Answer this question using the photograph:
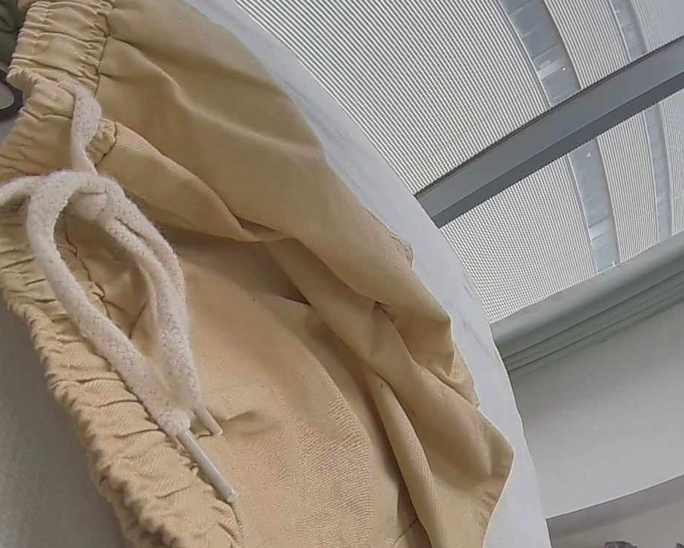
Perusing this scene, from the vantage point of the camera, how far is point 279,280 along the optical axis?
0.611ft

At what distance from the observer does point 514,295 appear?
1.810 meters

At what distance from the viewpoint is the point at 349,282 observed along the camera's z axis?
0.618ft

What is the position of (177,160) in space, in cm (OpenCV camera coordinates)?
(-5.3, -4.1, 12.5)

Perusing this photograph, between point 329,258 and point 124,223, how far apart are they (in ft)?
0.303

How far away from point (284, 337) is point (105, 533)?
11.1cm

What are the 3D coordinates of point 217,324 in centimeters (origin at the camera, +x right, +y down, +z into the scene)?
(-4.7, 1.8, 14.2)

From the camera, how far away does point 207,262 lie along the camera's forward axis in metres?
0.149

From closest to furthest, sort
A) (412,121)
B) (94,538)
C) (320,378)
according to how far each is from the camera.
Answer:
(94,538) < (320,378) < (412,121)

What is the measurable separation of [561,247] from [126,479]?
6.238 feet

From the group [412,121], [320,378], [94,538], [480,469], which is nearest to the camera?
[94,538]

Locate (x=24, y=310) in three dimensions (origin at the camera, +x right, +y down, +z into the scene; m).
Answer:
(-0.069, 0.004, 0.066)

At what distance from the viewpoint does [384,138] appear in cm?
138.2

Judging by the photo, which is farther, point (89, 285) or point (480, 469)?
point (480, 469)

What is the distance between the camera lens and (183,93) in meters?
0.124

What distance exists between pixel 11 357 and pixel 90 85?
0.090m

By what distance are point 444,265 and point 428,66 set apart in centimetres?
66.6

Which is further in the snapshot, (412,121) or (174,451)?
(412,121)

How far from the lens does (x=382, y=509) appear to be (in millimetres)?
178

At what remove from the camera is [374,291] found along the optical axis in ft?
0.644

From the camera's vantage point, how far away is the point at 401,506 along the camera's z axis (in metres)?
0.210

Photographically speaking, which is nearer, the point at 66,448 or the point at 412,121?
the point at 66,448

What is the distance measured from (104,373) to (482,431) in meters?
0.303
